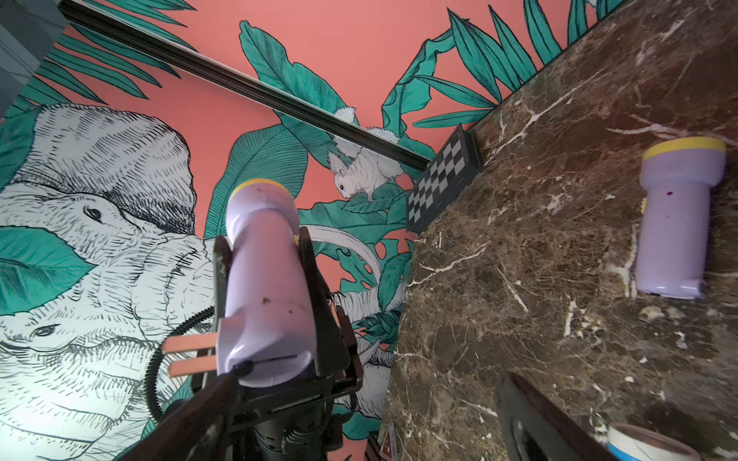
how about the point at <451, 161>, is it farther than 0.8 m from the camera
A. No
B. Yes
A
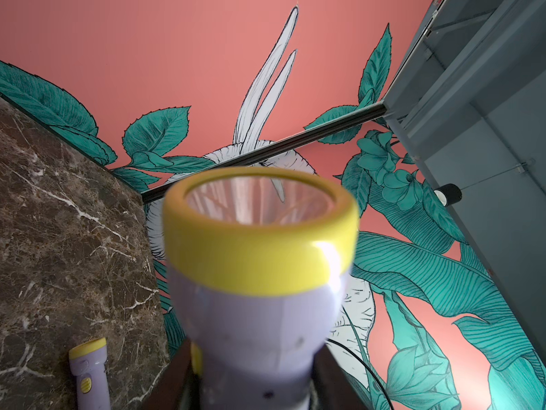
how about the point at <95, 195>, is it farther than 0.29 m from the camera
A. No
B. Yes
B
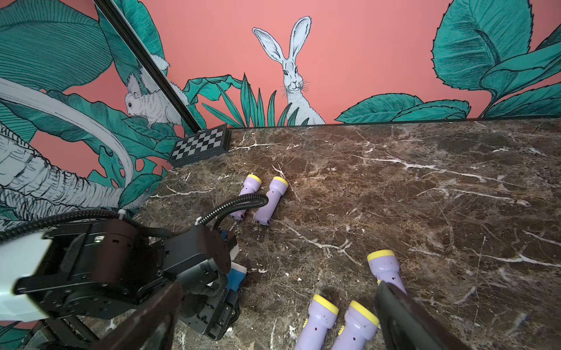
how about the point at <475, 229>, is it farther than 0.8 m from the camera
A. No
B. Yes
A
